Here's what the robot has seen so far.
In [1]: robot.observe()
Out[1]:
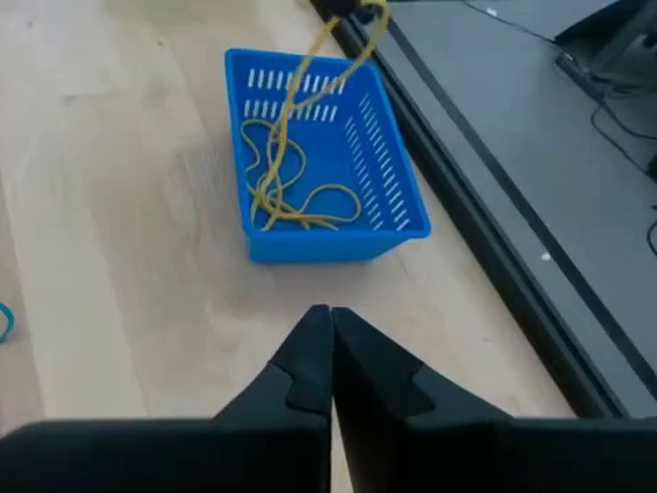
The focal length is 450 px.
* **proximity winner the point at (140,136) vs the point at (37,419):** The point at (37,419)
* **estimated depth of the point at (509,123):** 1.93 m
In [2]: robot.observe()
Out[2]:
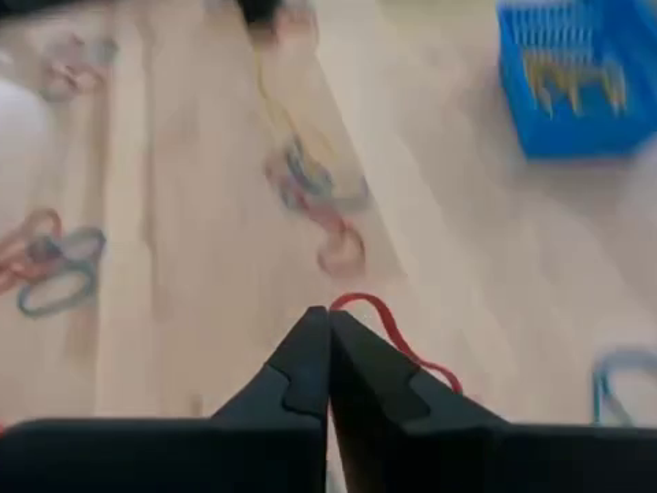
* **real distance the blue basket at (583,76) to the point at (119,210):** 0.44 m
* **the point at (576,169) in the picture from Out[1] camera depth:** 1.91 m
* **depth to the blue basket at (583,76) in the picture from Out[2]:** 0.42 m
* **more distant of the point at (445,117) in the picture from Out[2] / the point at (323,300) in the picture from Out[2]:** The point at (445,117) in the picture from Out[2]
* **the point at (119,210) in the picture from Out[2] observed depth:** 0.38 m
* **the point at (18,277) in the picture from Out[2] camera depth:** 0.35 m
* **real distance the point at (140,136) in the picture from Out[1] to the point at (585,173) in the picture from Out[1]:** 2.00 m
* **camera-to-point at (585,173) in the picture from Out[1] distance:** 1.91 m
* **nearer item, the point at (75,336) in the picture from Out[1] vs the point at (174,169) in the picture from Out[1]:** The point at (75,336) in the picture from Out[1]
